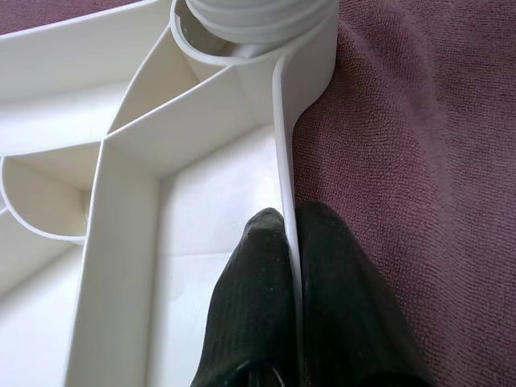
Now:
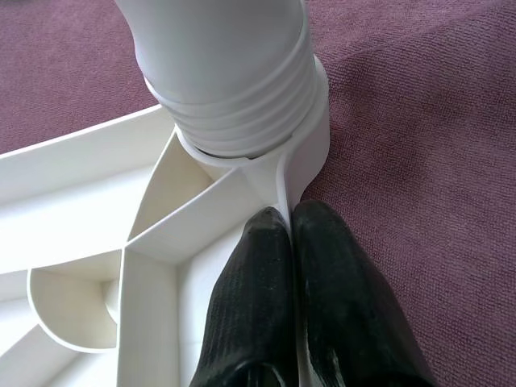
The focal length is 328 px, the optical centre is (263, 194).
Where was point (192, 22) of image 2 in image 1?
out of view
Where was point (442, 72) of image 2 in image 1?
out of view
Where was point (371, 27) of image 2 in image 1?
out of view
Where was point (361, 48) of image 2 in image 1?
out of view
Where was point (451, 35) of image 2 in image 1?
out of view
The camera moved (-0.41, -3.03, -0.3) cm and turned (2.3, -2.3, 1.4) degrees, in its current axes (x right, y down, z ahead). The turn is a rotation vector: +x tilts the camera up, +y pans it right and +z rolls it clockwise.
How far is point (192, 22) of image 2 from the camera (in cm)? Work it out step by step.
In image 1: out of view, so can't triangulate
Depth by eye: about 6.8 cm
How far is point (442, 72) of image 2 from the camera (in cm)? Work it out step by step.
In image 1: out of view, so can't triangulate
Depth by eye: about 14.1 cm
